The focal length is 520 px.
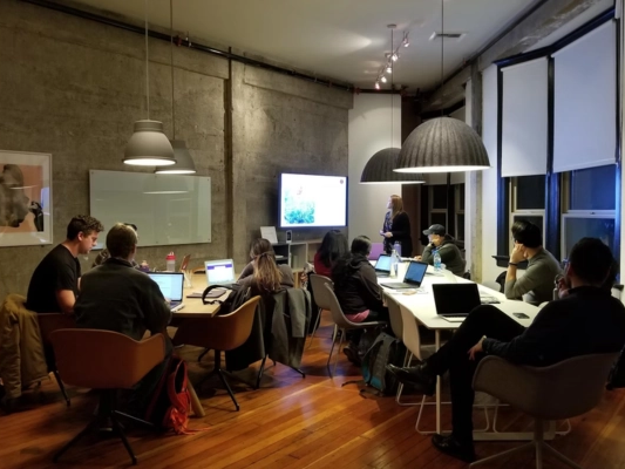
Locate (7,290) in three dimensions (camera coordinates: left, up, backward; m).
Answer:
(3.13, -0.57, -5.21)

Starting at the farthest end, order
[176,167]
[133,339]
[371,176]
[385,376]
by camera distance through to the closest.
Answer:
[371,176] → [176,167] → [385,376] → [133,339]

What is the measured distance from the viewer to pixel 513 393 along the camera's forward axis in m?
2.66

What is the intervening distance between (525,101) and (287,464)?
5.33m

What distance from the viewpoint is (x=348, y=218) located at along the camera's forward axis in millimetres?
9243

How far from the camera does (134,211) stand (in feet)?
20.6

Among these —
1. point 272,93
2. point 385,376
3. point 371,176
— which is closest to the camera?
point 385,376

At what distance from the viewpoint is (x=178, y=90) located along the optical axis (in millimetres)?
6629

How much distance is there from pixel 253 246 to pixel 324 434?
5.66ft

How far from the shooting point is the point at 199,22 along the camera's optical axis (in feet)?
20.4

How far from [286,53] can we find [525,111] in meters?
3.38

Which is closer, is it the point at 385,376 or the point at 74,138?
the point at 385,376

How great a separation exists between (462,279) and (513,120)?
8.27ft

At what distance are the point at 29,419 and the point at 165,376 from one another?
1050 mm

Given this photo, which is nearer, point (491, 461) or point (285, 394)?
point (491, 461)

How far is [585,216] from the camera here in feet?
18.2

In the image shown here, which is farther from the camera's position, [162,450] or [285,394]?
[285,394]

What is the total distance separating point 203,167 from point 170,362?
3997 mm

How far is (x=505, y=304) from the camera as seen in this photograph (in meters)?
3.89

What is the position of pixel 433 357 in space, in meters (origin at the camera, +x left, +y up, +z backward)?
(-0.73, -0.74, -3.14)

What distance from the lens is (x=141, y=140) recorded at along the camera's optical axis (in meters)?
4.07

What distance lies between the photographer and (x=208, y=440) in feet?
10.8

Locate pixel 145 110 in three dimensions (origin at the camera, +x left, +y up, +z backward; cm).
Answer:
(205, 152, -628)
